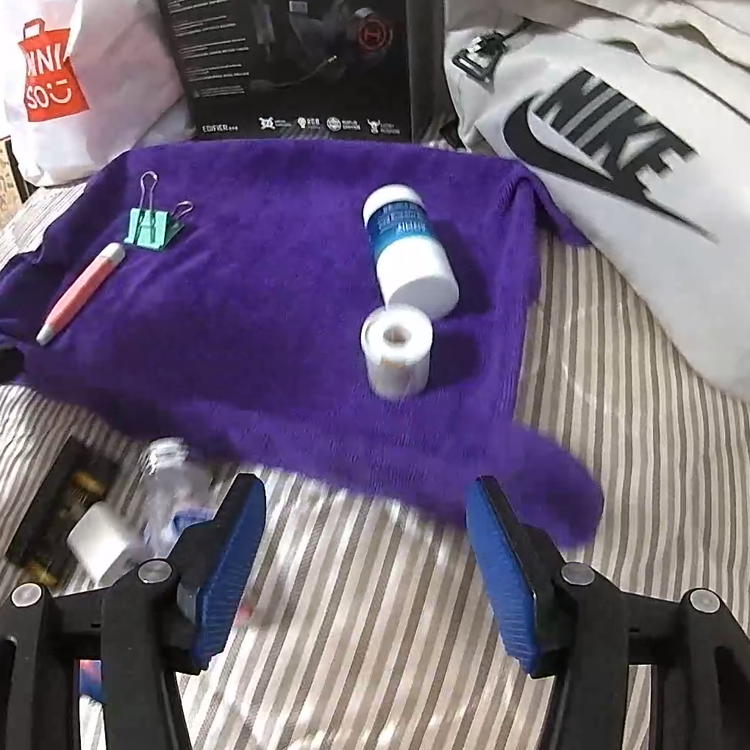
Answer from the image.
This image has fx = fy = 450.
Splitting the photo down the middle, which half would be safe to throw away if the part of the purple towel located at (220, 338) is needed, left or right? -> right
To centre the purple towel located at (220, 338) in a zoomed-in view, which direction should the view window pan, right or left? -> left
